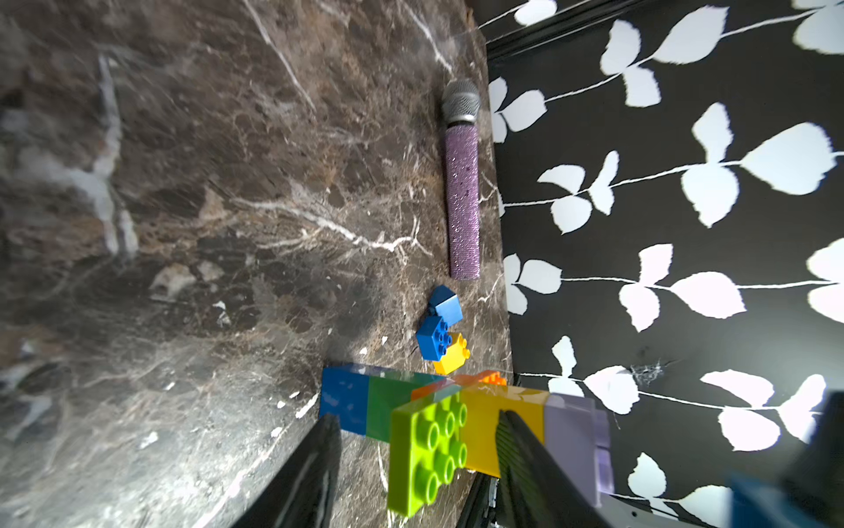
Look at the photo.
Q1. Suppose one were moved onto the camera's line of sight to the other, both keeping their distances. Which of the yellow brick at (485, 398) or the glittery pink microphone would do the blocking?
A1. The yellow brick

Q2. Would the yellow brick at (485, 398) need a longer hook than the glittery pink microphone to pull it in to the camera?
A2. No

